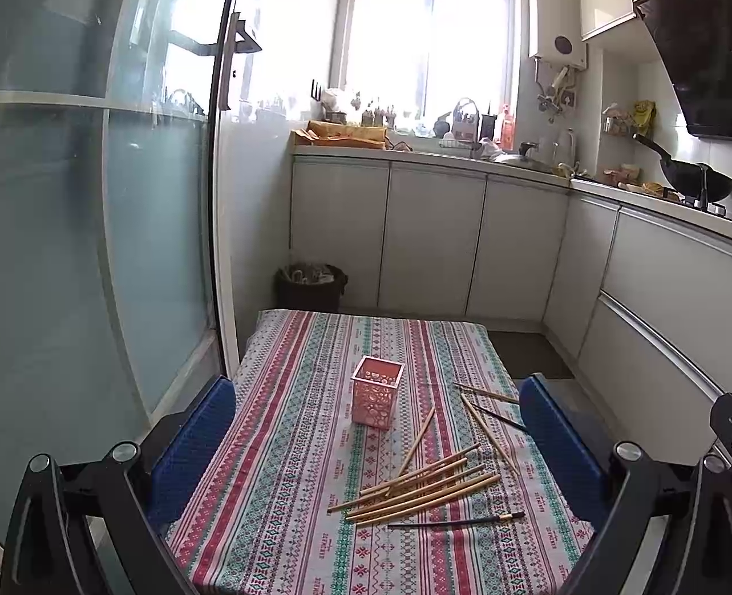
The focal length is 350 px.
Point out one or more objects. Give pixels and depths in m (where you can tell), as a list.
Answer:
- striped cloth (289, 479): 0.466 m
- dark thin brush (455, 523): 0.404 m
- pink perforated holder (376, 391): 0.559 m
- dark bin (310, 287): 1.269 m
- glass sliding door (67, 250)

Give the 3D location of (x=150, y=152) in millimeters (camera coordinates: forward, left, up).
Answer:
(328, 253, 164)

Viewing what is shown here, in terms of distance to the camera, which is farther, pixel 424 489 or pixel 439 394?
pixel 439 394

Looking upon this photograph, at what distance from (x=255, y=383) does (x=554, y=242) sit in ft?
4.459

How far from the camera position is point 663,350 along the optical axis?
71.7 centimetres

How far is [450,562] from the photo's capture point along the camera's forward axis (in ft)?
1.127

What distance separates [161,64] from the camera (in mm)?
291

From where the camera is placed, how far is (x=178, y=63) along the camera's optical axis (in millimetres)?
329

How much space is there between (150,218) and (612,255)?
4.267ft

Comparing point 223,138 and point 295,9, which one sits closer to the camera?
point 223,138

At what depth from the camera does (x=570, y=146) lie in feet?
5.205

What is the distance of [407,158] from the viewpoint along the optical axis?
1313 mm

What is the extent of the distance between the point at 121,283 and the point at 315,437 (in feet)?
1.283

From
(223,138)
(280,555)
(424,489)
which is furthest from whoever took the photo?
(223,138)

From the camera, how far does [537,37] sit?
1361 millimetres

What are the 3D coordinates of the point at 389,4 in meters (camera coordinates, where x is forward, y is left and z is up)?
(1.594, -0.122, 1.783)

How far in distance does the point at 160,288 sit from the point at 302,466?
0.330 m

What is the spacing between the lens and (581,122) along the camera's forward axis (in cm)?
155.3
